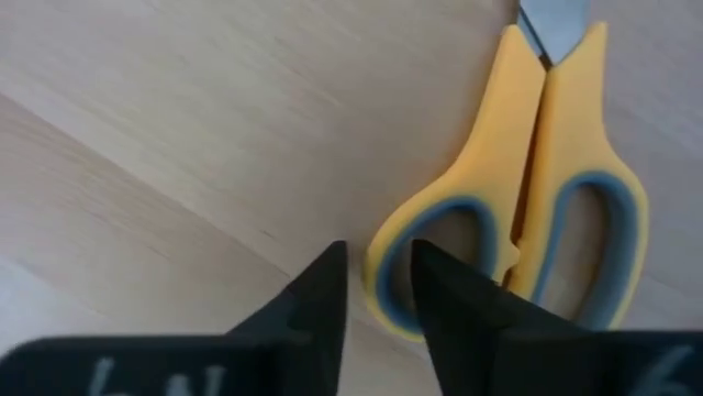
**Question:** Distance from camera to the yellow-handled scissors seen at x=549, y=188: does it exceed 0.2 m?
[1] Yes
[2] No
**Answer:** 2

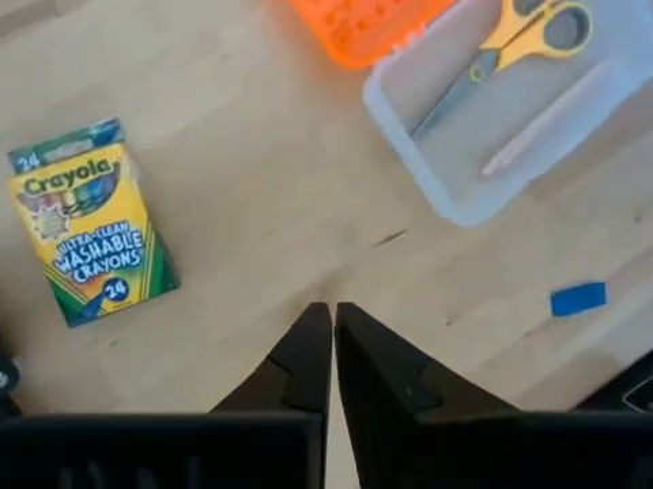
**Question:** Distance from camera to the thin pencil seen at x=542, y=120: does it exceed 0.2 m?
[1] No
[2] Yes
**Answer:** 2

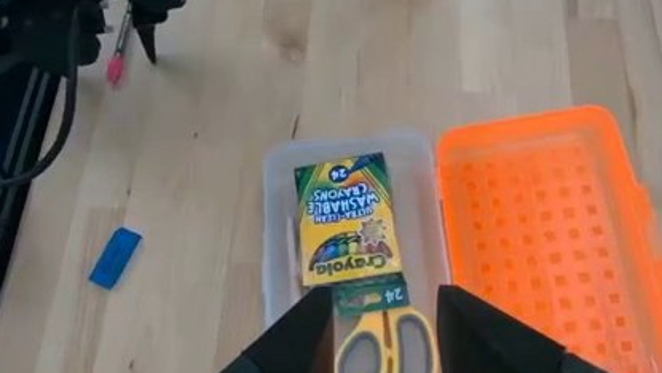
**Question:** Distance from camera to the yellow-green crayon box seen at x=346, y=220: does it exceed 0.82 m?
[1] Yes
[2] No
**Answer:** 2

